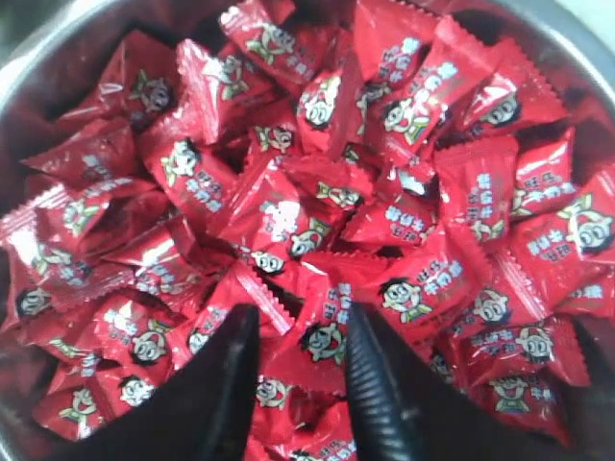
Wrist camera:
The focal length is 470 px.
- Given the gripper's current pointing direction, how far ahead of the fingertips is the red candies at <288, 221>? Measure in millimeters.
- 34 mm.
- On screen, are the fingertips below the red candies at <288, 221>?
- Yes.
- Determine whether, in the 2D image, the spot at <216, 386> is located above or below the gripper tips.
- Below.
